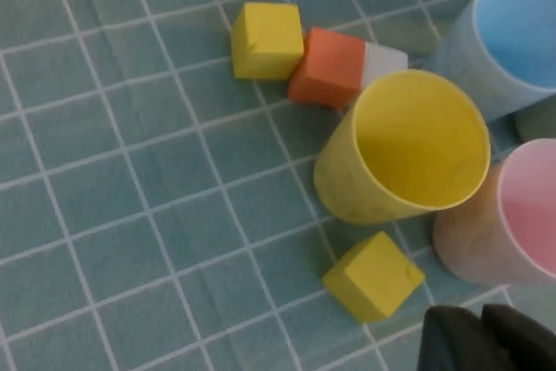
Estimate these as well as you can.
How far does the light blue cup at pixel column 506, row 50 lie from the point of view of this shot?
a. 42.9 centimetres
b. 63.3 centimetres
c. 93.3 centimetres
a
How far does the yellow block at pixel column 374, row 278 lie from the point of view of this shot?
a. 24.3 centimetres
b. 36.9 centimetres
b
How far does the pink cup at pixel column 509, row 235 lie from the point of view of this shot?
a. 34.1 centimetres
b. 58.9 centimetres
a
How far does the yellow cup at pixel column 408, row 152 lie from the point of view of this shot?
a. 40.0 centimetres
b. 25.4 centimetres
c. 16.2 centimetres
a
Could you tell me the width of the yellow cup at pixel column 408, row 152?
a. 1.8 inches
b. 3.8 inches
b
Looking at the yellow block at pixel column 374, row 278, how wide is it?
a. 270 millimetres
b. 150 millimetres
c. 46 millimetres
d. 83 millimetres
c
